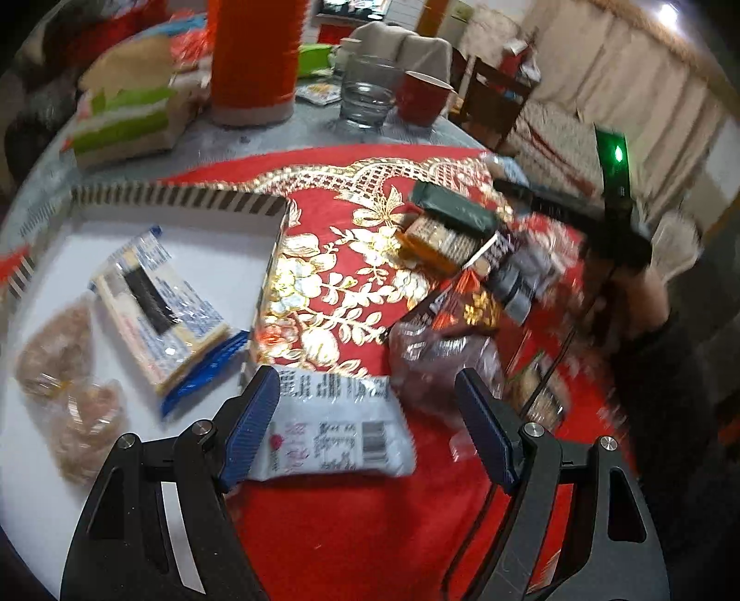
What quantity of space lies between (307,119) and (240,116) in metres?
0.103

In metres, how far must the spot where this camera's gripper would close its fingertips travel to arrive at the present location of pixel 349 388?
0.017

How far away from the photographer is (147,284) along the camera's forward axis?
0.136 m

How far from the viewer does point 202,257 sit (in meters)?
0.178

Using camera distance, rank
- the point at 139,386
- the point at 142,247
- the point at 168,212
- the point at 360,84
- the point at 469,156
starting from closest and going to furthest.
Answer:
the point at 139,386
the point at 142,247
the point at 168,212
the point at 360,84
the point at 469,156

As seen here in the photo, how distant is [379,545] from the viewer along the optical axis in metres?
0.111

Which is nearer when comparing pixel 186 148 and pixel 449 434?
pixel 449 434

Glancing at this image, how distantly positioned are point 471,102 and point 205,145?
1753 mm

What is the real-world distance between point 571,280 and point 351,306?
28.5 centimetres

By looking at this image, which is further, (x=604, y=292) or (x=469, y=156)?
(x=469, y=156)

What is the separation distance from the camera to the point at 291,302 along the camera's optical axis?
7.14 inches

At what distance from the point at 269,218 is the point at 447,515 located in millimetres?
228

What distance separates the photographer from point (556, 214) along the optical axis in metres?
0.195

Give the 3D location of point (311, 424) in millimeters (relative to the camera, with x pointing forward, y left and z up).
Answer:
(128, 26, -60)

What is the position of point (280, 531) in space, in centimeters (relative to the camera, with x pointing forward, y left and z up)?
(10.5, 4.4, -11.8)

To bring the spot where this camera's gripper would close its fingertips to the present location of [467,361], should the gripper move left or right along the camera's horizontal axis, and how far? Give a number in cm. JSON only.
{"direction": "right", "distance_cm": 5.2}

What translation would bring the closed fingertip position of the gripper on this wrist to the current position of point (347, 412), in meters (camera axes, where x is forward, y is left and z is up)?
(0.004, 0.009, -0.020)

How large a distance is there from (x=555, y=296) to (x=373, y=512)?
271 millimetres

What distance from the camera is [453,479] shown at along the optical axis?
14.1 centimetres

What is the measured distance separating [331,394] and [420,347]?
56mm

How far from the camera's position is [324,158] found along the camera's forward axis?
0.940 feet

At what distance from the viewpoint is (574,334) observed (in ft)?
0.773

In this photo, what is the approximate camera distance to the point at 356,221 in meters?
0.239

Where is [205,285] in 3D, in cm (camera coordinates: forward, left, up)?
(16.8, 10.7, 1.0)

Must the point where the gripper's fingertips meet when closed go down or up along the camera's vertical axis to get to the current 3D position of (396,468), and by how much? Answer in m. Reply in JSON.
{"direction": "down", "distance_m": 0.051}

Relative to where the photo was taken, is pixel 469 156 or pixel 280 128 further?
pixel 469 156

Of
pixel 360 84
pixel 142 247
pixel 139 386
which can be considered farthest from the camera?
pixel 360 84
